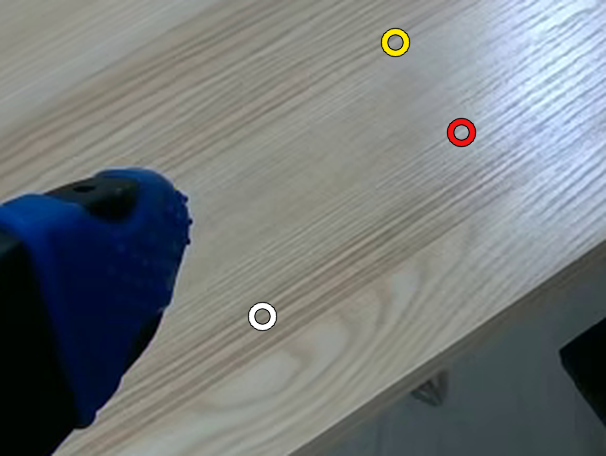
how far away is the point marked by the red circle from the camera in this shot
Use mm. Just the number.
317
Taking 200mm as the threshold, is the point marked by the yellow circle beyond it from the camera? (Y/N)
Y
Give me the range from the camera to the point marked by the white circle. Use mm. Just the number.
312
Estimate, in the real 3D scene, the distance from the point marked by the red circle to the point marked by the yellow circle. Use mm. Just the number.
55
